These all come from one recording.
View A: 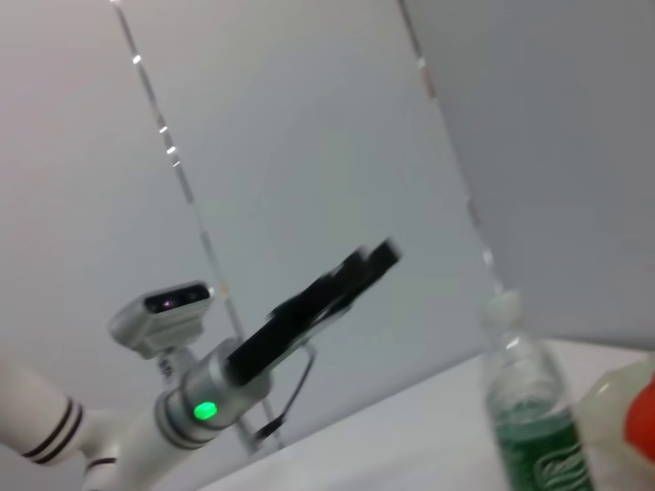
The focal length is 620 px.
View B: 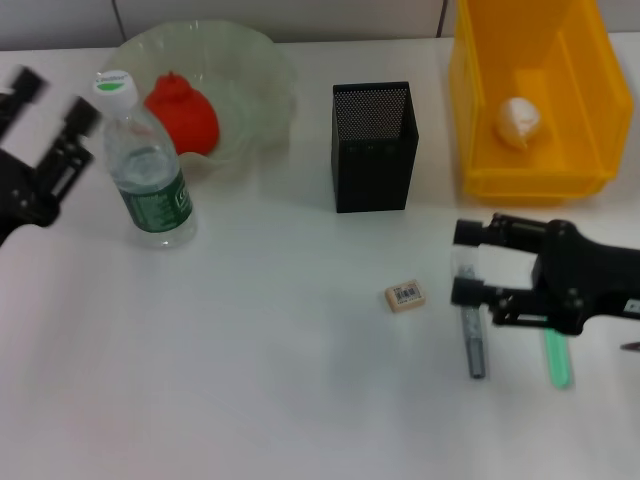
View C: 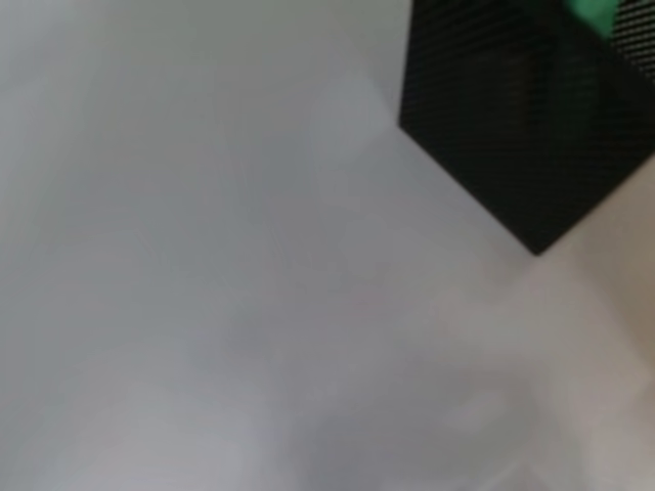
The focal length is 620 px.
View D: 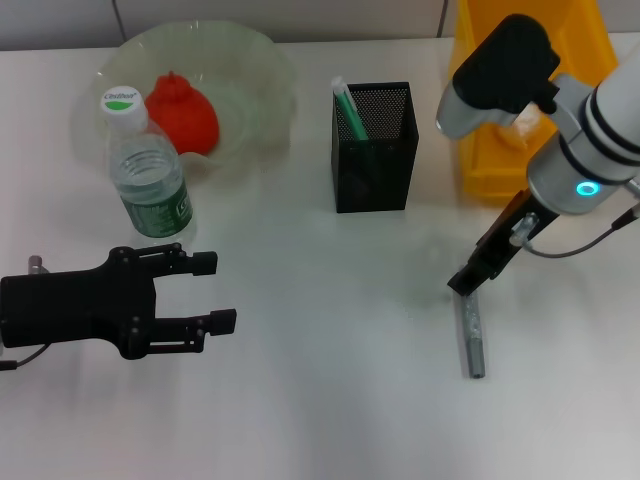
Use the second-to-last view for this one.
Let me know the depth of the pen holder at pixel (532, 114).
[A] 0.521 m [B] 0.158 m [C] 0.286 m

B

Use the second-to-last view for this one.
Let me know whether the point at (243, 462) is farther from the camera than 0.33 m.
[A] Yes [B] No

B

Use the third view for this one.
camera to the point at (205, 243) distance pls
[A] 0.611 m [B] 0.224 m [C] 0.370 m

B

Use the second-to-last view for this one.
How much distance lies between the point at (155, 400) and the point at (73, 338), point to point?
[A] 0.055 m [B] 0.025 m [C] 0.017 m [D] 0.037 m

D

